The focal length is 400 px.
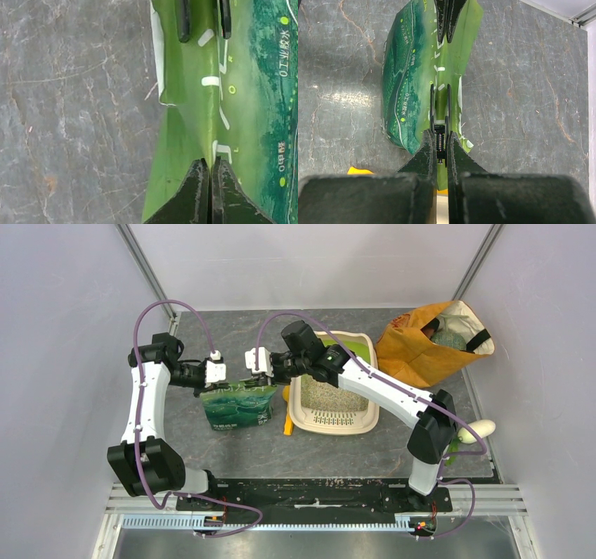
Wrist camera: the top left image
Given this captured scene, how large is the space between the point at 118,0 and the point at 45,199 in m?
0.213

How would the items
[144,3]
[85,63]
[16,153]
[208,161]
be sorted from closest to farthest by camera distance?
[208,161] < [144,3] < [85,63] < [16,153]

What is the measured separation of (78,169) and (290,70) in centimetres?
26.9

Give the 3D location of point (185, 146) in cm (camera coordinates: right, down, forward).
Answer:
(1.5, 1.4, 16.0)

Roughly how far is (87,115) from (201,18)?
0.279 meters

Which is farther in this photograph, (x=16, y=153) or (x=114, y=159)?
(x=16, y=153)

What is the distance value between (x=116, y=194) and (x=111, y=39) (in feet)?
0.494

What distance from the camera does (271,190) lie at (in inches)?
7.48

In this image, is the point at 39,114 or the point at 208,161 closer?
the point at 208,161

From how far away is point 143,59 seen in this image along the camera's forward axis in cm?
38.9

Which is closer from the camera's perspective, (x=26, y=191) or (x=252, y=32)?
(x=252, y=32)

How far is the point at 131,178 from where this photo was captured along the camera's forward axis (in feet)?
1.280

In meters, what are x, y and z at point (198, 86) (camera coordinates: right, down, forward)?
(0.018, -0.009, 0.146)

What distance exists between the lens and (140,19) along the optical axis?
0.391 meters

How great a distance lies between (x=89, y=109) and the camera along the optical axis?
41.2cm

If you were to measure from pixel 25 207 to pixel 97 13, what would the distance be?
0.700ft

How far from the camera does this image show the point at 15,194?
44.7cm

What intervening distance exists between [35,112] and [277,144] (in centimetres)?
30.5

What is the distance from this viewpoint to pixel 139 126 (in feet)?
1.273

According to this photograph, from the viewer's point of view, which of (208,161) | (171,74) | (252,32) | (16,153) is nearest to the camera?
(208,161)

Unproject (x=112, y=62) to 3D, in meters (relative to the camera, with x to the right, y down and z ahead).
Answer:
(-0.033, -0.048, 0.403)

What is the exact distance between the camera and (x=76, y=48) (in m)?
0.420

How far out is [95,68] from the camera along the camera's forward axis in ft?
1.347
